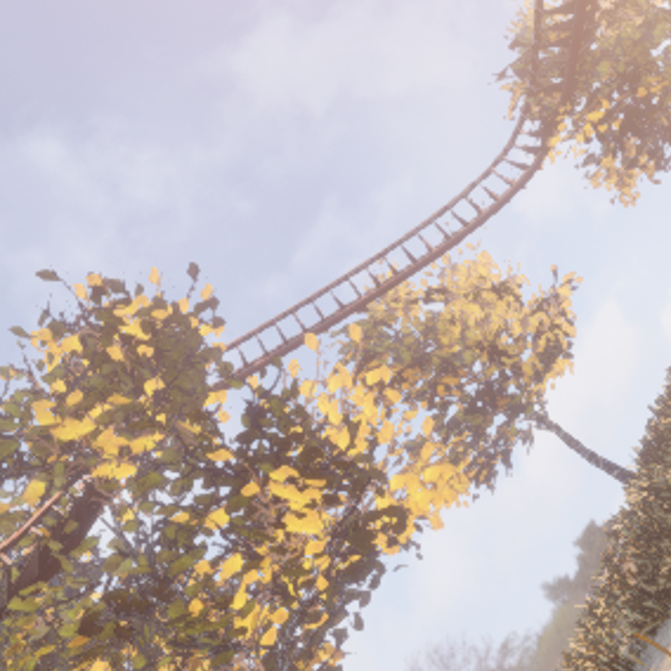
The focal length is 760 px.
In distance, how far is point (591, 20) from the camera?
927 inches

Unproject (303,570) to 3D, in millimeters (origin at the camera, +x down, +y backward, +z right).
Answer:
(5197, -19649, -537)

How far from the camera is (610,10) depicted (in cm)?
2584

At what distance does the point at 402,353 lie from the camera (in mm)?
29703

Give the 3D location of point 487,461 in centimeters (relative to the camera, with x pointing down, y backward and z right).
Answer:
(503, -3358, 675)

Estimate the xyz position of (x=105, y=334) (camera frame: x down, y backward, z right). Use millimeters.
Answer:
(-388, -24674, -6769)

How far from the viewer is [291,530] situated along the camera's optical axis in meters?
20.2

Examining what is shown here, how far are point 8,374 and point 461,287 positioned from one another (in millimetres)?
17470

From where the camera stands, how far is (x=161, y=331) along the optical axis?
82.6 ft

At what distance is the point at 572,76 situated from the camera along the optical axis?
975 inches

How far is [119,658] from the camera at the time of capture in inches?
779

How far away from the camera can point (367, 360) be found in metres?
35.2

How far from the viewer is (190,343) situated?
997 inches
